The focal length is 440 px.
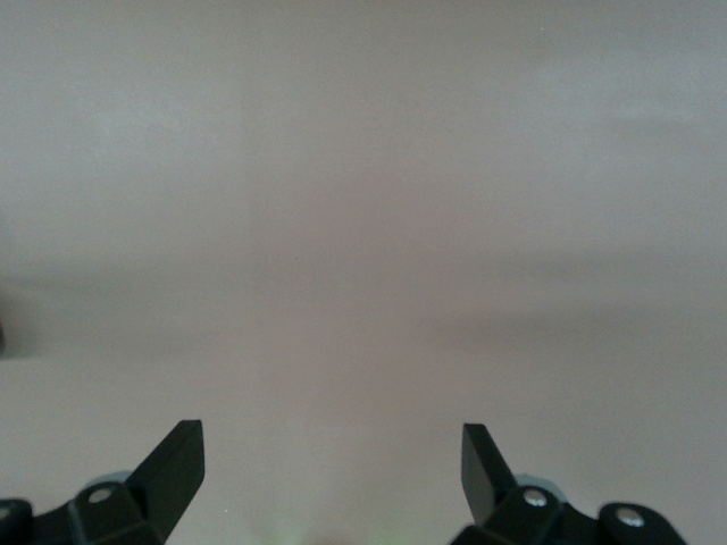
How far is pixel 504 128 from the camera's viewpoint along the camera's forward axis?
1.735 ft

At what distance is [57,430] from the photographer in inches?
24.42

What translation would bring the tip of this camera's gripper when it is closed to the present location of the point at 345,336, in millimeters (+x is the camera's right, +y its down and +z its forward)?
(-17, 24, 427)

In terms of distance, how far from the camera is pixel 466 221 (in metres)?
0.555

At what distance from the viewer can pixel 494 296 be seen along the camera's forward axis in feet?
1.898

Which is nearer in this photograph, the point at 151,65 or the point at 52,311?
the point at 151,65

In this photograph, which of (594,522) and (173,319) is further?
(173,319)

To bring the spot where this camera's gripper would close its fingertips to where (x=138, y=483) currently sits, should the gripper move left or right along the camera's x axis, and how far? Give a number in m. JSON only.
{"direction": "left", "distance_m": 0.048}

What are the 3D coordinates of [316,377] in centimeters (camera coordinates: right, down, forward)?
(-6.9, 14.2, 60.4)

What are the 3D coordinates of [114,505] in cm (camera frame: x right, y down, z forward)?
(-5.9, 5.4, 10.2)

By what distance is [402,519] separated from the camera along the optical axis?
2.171 feet

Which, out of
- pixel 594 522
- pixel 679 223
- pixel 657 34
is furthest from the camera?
pixel 679 223

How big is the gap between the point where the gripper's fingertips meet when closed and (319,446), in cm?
50.6

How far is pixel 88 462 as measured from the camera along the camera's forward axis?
633mm

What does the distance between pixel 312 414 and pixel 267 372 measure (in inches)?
3.48

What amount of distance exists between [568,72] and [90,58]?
56.0 cm

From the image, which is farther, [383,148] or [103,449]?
[103,449]

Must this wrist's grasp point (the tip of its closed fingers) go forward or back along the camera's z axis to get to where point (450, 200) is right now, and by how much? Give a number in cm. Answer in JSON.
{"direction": "forward", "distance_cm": 38.5}

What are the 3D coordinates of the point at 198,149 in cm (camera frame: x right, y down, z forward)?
(-20.4, -15.2, 53.2)

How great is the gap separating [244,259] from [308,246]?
84 mm

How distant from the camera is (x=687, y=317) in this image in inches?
23.13

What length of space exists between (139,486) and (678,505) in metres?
0.814

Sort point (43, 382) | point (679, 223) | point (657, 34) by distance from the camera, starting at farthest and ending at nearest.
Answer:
point (43, 382)
point (679, 223)
point (657, 34)

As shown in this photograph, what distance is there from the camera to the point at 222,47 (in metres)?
0.505

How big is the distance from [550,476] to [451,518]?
0.161 meters

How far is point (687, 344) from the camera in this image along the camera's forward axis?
59.6 cm

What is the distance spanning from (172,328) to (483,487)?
1.800 feet
